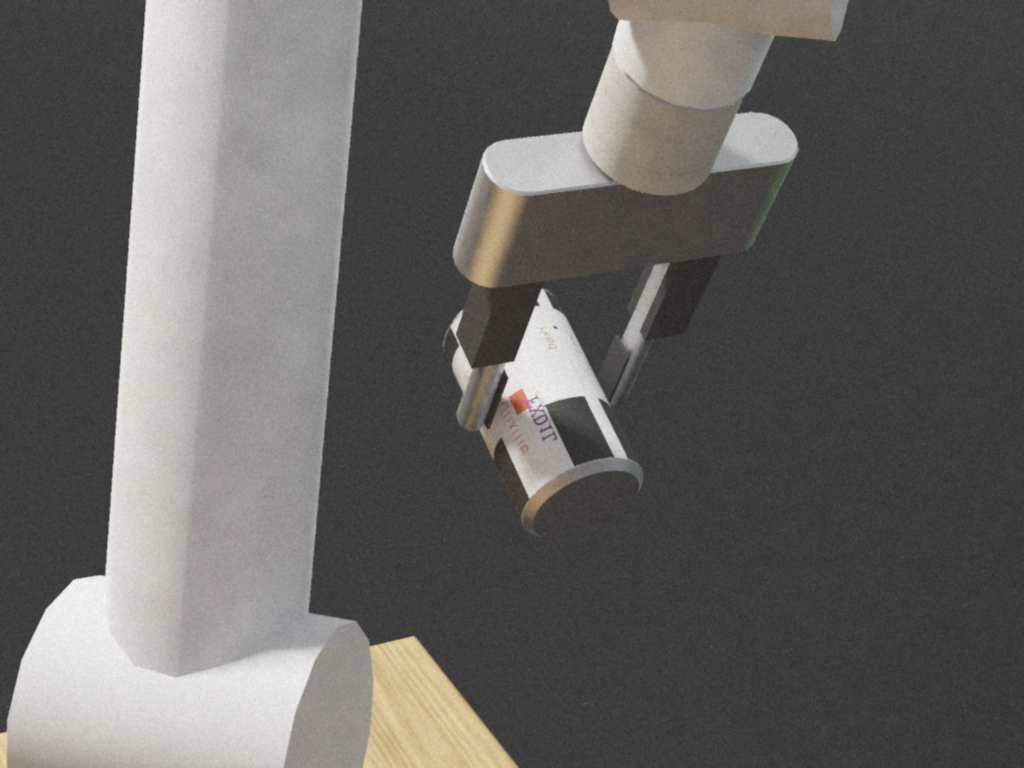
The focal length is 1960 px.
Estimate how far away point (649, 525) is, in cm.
237.6
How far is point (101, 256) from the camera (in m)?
3.128
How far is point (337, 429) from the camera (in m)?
2.591
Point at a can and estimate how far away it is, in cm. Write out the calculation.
Position in the image: (555, 432)
Opposite edges: (489, 449), (602, 392)
Span in pixels = sqrt((602 - 489)^2 + (449 - 392)^2) = 127 px
True span ≈ 6.4 cm
Depth = focal length * true span / span in pixels = 1960 * 6.4 / 127 = 98.8 cm
